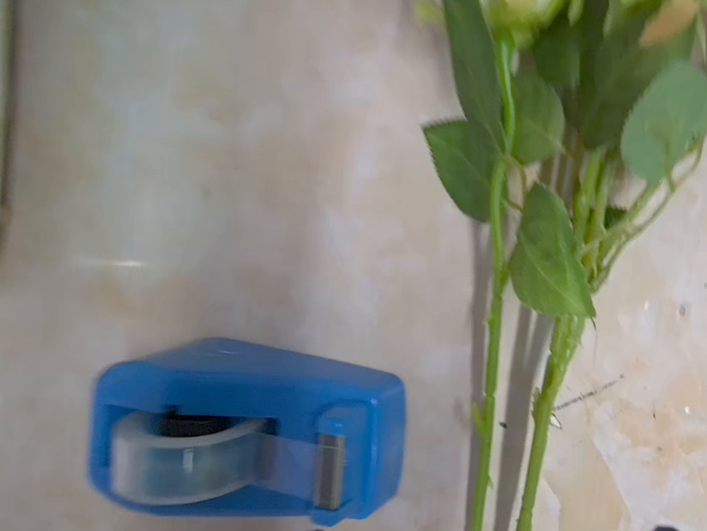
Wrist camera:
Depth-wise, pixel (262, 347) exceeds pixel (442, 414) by 35 mm.
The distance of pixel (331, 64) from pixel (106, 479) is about 185 mm.
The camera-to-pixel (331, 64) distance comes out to 243 mm.
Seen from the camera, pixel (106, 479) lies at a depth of 225 mm.
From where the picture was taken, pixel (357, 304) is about 233 mm away.
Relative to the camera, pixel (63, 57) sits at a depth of 316 mm.
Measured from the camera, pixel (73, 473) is 302 mm away.
